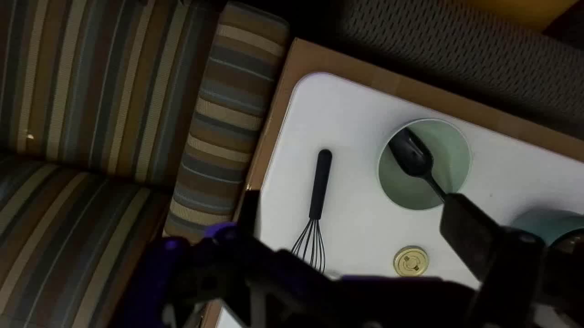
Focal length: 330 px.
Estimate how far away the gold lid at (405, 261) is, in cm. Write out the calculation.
True size ≈ 6.7 cm
Edge pixels: (393, 261), (428, 261)
Size in pixels = 428 − 393 = 35 px
Depth = focal length × true size ÷ size in pixels = 330 × 6.7 ÷ 35 = 63.2 cm
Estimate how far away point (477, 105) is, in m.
0.624
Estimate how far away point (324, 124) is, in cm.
56.3
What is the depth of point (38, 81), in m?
0.760
